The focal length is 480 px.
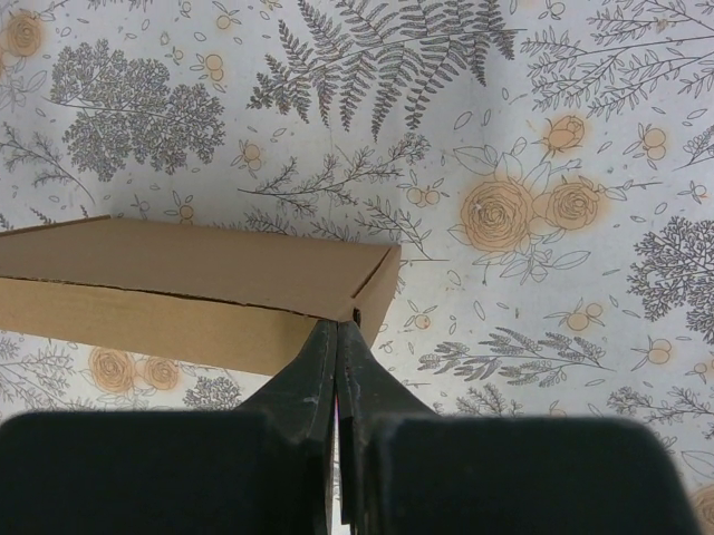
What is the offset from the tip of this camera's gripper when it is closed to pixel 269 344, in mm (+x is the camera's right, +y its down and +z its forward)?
(-25, 8, 22)

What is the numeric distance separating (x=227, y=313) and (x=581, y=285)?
206mm

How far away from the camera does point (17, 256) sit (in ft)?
0.70

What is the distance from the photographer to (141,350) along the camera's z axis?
7.28 inches

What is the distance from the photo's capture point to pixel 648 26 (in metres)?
0.25

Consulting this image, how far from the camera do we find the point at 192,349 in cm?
17.9

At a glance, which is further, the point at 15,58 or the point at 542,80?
the point at 15,58

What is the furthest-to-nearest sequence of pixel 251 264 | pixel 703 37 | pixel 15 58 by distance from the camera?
pixel 15 58
pixel 703 37
pixel 251 264

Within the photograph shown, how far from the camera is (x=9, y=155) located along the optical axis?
336 mm

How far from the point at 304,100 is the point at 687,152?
0.698 ft

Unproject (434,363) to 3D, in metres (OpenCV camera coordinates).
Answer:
(0.048, 0.060, 0.303)

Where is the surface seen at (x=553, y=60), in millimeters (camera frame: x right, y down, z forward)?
(106, -111, 263)

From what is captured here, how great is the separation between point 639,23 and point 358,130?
0.16m

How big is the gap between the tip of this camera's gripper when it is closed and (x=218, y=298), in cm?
5.0

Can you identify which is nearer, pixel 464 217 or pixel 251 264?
pixel 251 264

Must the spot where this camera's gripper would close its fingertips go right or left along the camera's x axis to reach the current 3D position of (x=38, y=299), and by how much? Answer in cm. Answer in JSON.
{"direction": "left", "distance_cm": 12.1}

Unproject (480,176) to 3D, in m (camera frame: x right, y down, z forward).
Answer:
(0.070, -0.052, 0.280)

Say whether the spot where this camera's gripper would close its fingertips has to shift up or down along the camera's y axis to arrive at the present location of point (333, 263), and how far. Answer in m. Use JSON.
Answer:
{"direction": "up", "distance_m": 0.022}

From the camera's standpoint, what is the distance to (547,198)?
0.903 ft

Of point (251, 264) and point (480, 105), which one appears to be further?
point (480, 105)

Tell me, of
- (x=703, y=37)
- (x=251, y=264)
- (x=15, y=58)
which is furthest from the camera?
(x=15, y=58)

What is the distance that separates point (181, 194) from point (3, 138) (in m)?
0.14

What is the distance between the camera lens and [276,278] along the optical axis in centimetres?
20.6

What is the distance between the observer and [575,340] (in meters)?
0.29

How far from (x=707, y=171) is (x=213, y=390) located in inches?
12.87

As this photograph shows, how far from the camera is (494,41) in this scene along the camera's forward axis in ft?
0.88

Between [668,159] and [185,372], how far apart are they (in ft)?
1.07
